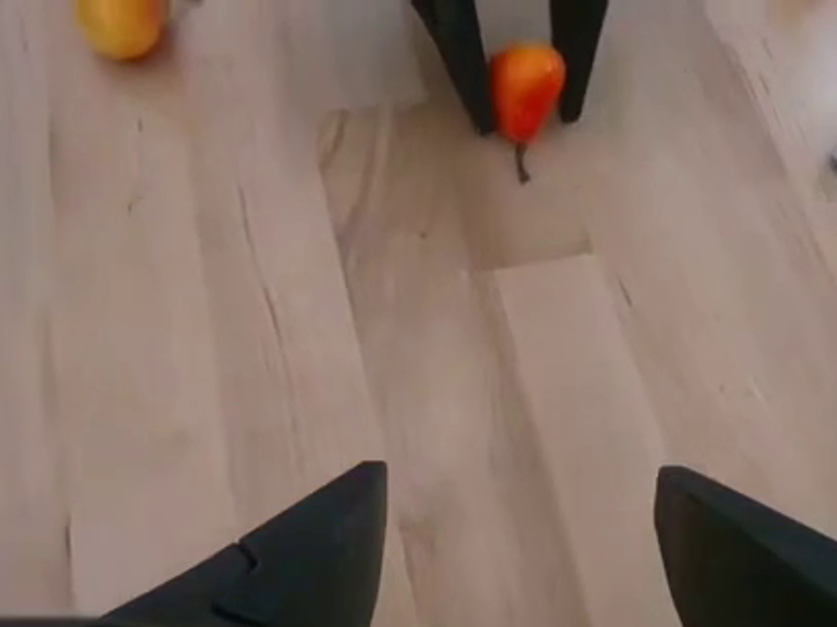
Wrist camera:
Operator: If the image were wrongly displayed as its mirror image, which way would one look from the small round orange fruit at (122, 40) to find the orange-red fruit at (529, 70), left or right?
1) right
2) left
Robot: 2
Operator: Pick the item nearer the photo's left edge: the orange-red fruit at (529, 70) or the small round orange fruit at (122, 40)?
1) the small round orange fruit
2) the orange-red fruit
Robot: 1
